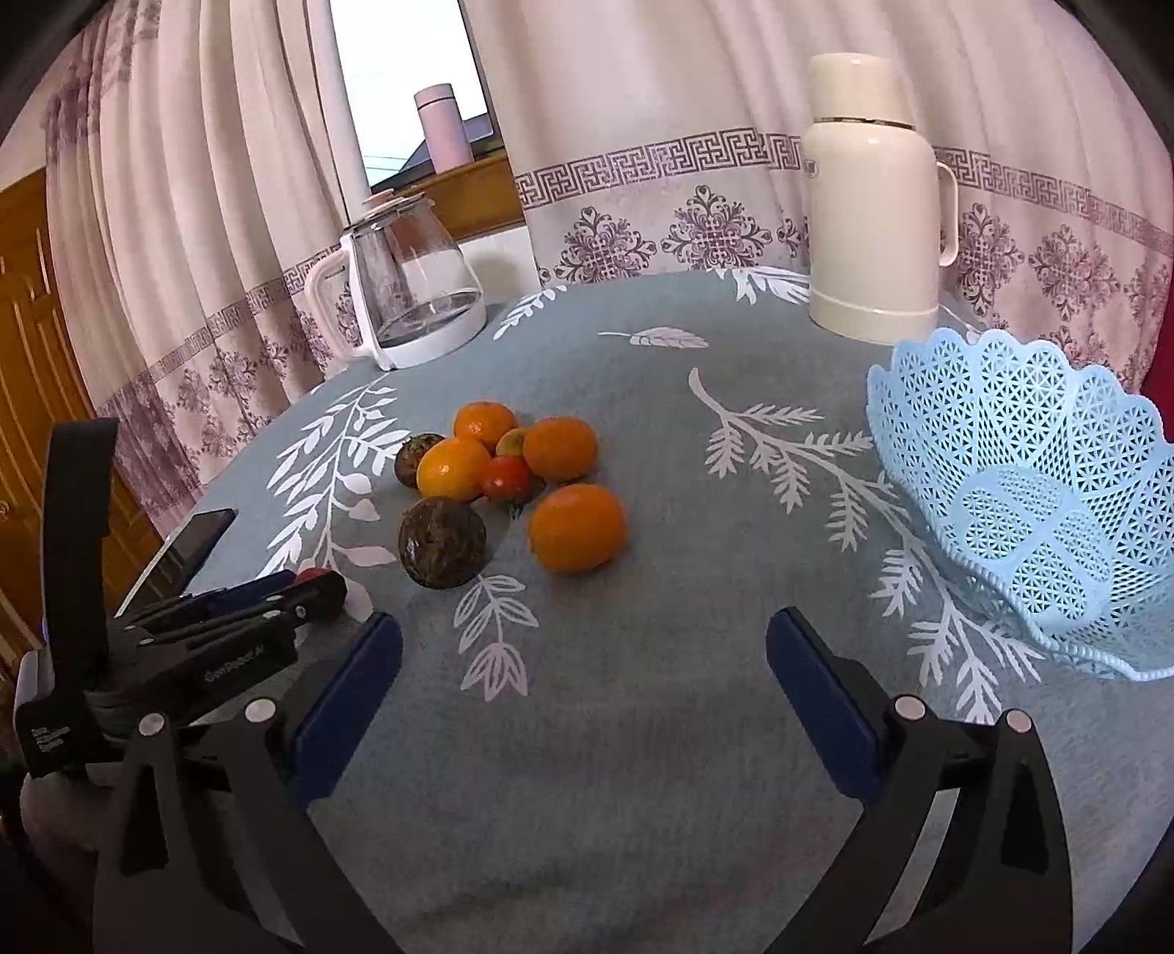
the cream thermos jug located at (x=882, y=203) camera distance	23.2 centimeters
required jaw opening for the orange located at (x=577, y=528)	4.1 centimeters
